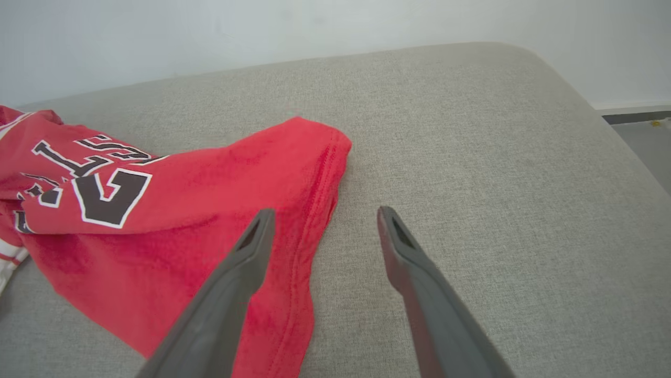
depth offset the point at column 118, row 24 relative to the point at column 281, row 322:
268 millimeters
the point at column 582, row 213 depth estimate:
203 millimeters
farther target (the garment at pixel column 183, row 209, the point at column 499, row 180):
The point at column 499, row 180
